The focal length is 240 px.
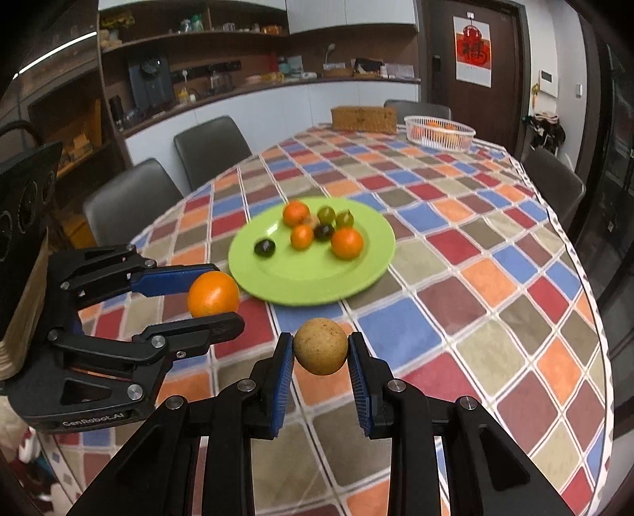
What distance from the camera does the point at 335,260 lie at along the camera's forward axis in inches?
12.03

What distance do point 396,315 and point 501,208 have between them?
0.364 meters

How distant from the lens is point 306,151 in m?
0.685

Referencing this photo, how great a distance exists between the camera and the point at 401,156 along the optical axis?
592mm

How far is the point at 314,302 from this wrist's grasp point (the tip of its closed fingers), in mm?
114

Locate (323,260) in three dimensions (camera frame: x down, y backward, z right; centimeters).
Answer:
(-1.6, -30.7, 0.4)

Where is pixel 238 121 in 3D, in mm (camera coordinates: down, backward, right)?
(-864, -1145, -468)

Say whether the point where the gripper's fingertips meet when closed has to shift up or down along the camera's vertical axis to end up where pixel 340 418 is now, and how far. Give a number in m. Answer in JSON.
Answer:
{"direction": "down", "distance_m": 0.083}

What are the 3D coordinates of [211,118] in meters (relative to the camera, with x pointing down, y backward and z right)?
(-0.797, -0.980, -0.562)

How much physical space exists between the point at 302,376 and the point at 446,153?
744mm

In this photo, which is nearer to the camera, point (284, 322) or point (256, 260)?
point (284, 322)

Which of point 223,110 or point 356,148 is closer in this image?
point 356,148

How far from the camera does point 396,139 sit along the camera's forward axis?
0.729 meters

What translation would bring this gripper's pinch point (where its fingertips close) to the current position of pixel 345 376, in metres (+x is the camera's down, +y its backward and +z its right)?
(0.055, -0.075, 0.021)

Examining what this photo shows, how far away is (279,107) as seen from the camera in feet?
4.574

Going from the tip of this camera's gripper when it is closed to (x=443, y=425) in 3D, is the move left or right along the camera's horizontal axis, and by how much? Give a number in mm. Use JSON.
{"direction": "right", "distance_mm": 38}

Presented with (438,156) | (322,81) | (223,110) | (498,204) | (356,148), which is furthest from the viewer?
(322,81)

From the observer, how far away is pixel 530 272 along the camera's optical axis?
0.260 meters

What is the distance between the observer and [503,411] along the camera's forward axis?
0.494ft

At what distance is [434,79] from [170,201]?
2.247m

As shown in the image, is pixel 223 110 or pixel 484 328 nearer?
pixel 484 328

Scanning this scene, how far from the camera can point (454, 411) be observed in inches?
2.43

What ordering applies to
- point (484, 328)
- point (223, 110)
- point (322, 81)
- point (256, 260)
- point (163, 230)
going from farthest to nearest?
point (322, 81) → point (223, 110) → point (163, 230) → point (256, 260) → point (484, 328)

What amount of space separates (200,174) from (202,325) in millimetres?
1074

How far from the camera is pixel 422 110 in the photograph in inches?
37.83

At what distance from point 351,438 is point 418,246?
0.256 metres

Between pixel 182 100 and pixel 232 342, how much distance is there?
1587mm
